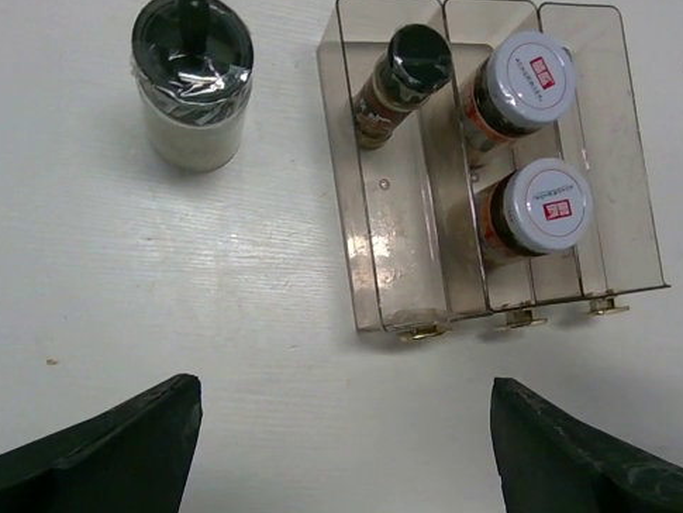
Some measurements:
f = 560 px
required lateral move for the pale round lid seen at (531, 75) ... right
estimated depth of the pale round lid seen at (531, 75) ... 36 centimetres
